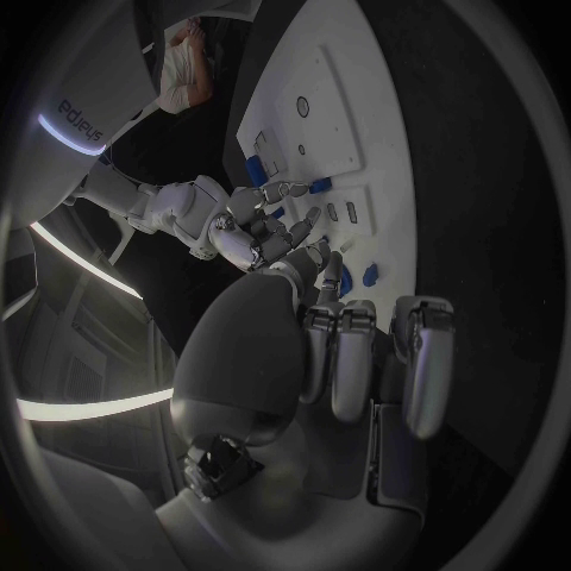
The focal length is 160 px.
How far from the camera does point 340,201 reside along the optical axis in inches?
7.64

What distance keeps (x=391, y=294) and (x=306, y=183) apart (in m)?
0.17

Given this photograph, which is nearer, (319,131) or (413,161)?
(413,161)

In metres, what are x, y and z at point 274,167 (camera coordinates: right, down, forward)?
(-0.024, -0.166, 0.255)

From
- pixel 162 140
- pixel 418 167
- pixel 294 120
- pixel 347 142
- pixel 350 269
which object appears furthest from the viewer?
pixel 162 140

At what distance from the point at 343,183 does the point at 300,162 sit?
74 mm

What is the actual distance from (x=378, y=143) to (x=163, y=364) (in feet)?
11.18

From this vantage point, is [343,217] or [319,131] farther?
[343,217]

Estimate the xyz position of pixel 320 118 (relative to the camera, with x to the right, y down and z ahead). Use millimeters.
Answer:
(36, -150, 143)

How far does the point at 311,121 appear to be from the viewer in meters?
0.16

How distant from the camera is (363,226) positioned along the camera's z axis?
18.3 cm

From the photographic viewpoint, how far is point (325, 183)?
0.638 feet

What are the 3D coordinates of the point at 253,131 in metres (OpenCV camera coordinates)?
(-0.070, -0.254, 0.273)

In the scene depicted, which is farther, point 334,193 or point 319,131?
point 334,193

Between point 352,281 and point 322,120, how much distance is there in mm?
205

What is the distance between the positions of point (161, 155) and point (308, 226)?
1.18 m

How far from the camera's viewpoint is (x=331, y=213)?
221 millimetres

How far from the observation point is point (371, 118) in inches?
4.23

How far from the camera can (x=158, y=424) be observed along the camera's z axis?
1.54 meters

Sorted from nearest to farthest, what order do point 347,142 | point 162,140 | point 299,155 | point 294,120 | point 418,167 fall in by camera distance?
point 418,167 → point 347,142 → point 294,120 → point 299,155 → point 162,140

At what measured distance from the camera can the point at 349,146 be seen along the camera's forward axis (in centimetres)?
13.9

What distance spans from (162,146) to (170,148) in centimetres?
6.1

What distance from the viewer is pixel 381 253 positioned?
0.19m
